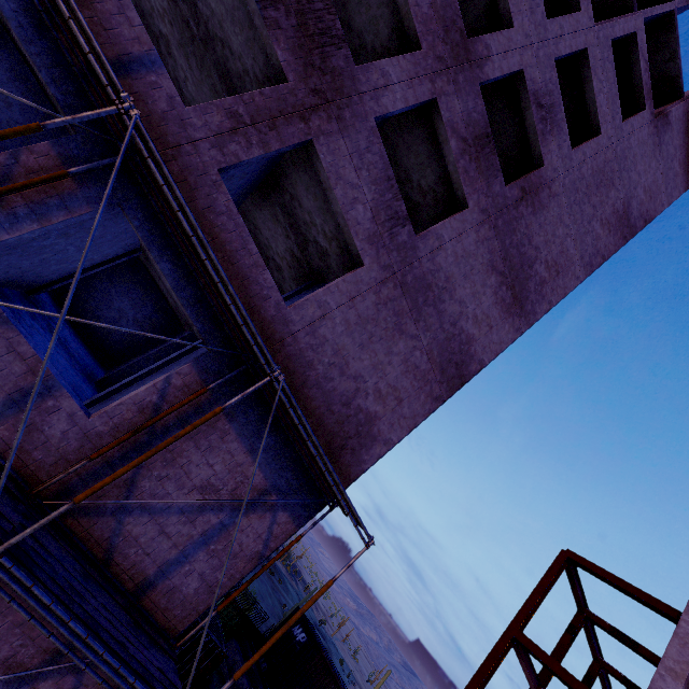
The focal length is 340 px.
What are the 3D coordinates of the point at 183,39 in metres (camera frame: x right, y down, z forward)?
(-4.88, -9.25, 10.44)

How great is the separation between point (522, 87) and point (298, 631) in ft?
95.3

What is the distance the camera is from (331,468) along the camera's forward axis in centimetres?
618

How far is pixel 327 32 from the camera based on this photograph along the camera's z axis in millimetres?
7328

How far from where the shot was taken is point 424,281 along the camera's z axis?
922 cm

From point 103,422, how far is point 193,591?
12.7 ft

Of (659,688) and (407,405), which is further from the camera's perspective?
(659,688)

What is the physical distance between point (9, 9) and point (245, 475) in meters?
8.33

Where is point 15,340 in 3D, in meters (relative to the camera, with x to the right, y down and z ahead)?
(-5.01, -0.06, 5.25)

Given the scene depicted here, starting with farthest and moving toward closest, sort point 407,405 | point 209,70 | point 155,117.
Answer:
point 209,70 → point 407,405 → point 155,117

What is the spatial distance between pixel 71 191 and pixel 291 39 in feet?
17.0

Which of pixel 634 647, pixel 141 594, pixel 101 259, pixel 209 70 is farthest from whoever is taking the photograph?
pixel 634 647

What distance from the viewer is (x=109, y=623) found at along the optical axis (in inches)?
205

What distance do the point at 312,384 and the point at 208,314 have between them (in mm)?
2688

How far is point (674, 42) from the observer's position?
1595cm

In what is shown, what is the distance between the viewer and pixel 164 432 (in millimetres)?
6363

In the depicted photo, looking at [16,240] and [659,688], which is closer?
[16,240]

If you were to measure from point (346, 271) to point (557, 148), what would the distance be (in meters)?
8.66

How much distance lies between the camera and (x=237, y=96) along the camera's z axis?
6.54 metres

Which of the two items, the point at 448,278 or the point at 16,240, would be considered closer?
the point at 16,240

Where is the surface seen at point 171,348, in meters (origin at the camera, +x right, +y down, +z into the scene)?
(-6.71, 0.15, 13.38)

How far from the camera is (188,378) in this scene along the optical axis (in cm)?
650

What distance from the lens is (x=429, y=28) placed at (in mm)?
8633
